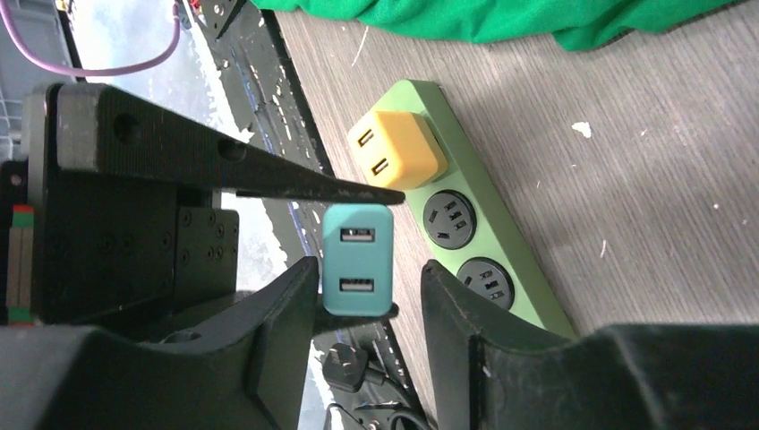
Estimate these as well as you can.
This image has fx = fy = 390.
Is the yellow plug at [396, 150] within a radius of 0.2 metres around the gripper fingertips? Yep.
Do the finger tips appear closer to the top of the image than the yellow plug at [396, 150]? Nope.
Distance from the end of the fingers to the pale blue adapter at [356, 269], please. Approximately 1.1 centimetres.
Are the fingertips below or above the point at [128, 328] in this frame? Above.
